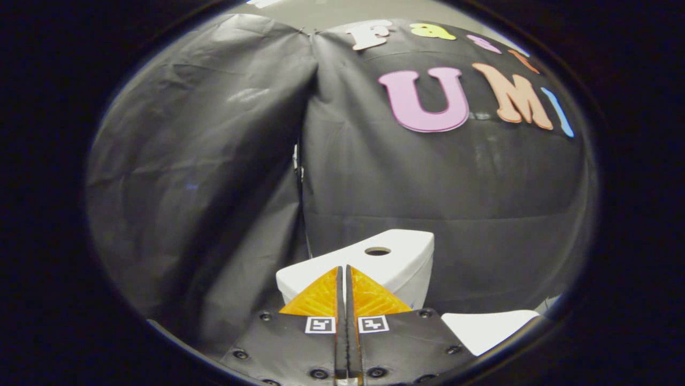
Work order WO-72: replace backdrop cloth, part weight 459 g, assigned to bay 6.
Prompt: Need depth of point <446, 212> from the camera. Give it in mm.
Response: 480

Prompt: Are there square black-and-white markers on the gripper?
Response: Yes, there are two.

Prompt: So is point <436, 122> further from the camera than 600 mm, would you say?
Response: no

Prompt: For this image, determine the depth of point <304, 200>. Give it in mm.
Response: 674

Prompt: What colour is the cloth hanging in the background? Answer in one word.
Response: Black

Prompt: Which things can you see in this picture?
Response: There is a gripper with orange tips and square markers, a white object with a round feature on top, another white surface, and colourful letters on a dark cloth.

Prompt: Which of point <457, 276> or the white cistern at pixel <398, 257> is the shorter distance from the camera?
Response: white cistern at pixel <398, 257>

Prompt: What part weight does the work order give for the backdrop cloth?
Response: The work order gives a part weight of 459 g.

